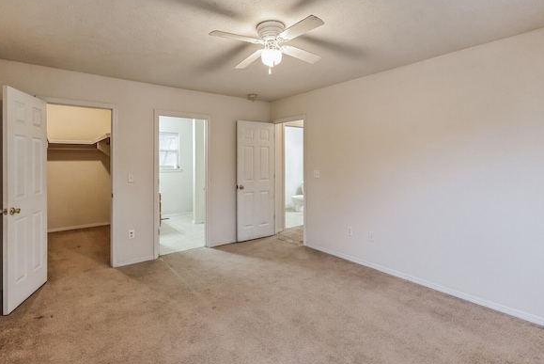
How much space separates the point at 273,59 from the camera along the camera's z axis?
229cm

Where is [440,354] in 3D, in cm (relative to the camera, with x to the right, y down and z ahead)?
(115, 117, 213)

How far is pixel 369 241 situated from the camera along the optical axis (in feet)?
12.4

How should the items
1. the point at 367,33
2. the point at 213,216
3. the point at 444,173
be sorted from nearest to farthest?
the point at 367,33 < the point at 444,173 < the point at 213,216

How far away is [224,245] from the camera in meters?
4.66

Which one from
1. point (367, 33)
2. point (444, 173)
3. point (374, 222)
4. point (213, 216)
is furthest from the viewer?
point (213, 216)

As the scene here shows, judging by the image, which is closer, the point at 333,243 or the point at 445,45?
the point at 445,45

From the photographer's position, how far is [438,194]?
3.13 metres

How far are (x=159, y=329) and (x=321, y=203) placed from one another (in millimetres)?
2720

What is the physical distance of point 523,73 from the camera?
255 cm

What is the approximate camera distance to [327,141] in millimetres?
4263

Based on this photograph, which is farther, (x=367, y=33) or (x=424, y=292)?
(x=424, y=292)

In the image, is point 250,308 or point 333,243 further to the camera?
point 333,243

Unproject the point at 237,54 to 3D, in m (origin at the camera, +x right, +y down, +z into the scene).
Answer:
(-0.34, -1.23, 2.87)

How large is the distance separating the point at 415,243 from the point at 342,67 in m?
2.08

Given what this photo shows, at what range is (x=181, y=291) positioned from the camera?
120 inches

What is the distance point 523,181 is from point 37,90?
475cm

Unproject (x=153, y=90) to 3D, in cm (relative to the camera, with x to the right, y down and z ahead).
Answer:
(-158, -121, 394)

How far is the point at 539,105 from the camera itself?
2.49 m

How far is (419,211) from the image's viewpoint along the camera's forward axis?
130 inches

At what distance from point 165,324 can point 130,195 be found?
1.96 metres

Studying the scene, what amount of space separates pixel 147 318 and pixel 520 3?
11.8 ft

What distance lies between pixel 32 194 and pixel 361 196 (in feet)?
11.8
